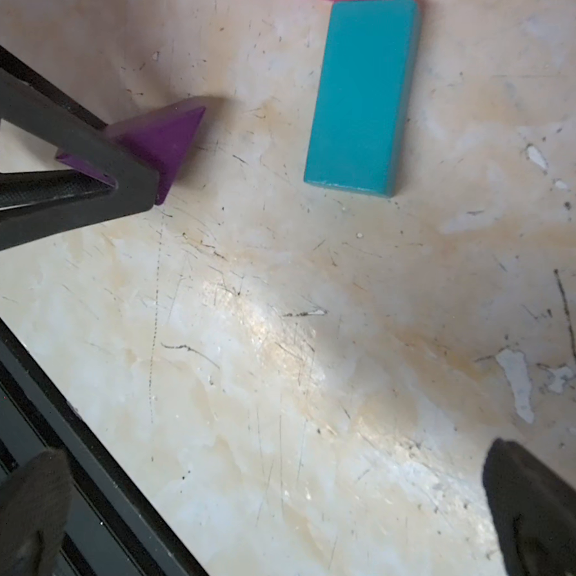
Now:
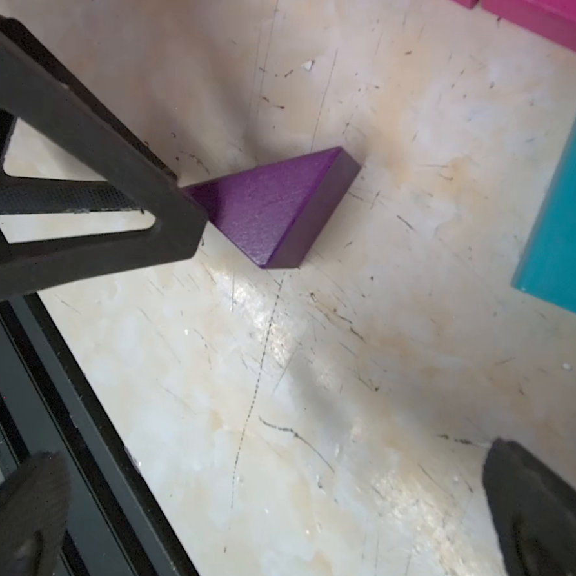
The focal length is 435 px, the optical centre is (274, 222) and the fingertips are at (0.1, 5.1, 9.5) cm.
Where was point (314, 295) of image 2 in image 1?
[185, 234]
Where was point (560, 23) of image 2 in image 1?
out of view
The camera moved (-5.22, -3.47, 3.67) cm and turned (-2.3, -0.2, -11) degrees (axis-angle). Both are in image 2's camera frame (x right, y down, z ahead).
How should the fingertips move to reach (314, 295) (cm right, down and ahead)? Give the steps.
Match in image 1: (185, 234)
Lens distortion: small
Corrected for the turn = (185, 234) rotated by (2.3, 0.2, 11) degrees = (188, 200)
Disparity in x = 188 - 314 = -126 px
Pixels from centre = 188 - 274 = -86 px
Depth = (focal length × move right - pixels from centre × move ahead) / disparity = (435 × (-5.22) - (-86) × 3.67) / (-126) = (-2270.7 - (-315.62)) / (-126) = -1955.08 / (-126) = 15.5 cm
Right of the camera ≈ 1.4 cm
Down from the camera ≈ 2.4 cm
Offset = (right, down, depth) - fingertips = (1.4, 2.4, 15.5) - (0.1, 5.1, 9.5) = (1.3, -2.7, 6.0) cm
Between the fingers? no
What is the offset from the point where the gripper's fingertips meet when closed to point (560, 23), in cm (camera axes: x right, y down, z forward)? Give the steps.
Match in image 1: out of view, so can't triangulate
Depth ≈ 12.2 cm
Right of the camera ≈ 8.0 cm
Down from the camera ≈ -5.2 cm
Offset = (right, down, depth) - fingertips = (8.0, -5.2, 12.2) - (0.1, 5.1, 9.5) = (7.9, -10.3, 2.7) cm
Between the fingers? no
